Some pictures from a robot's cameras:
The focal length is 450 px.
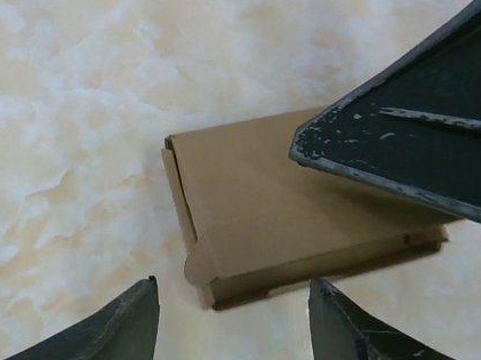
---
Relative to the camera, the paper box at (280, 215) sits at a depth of 15.9 centimetres.
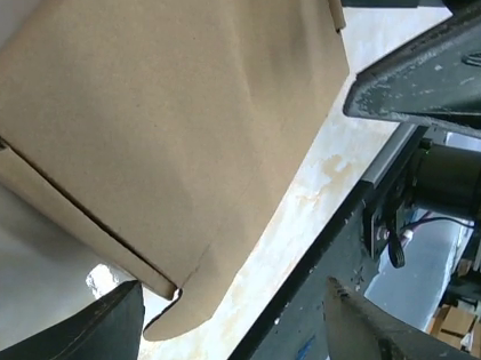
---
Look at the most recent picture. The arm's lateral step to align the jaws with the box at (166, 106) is 1.9 centimetres left.
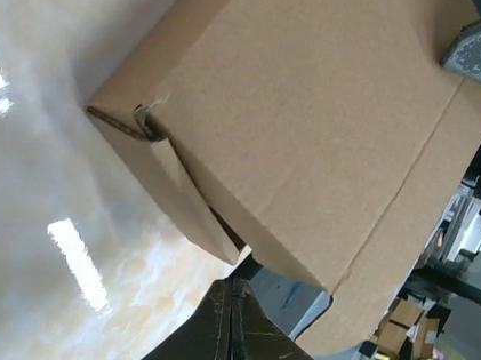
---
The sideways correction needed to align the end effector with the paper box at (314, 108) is 2.4 centimetres right.
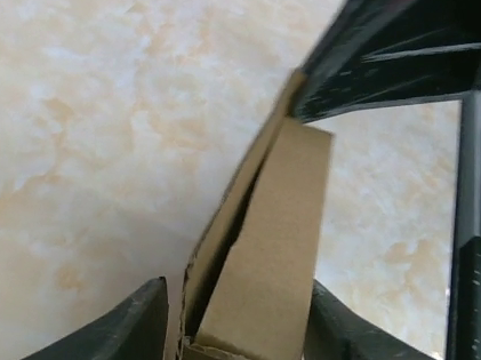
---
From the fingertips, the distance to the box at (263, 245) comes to 3.1 centimetres.
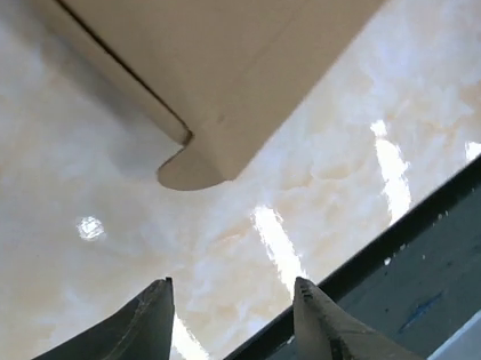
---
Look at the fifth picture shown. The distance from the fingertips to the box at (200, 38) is 8.0 centimetres.
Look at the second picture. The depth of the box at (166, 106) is 12.8 centimetres.
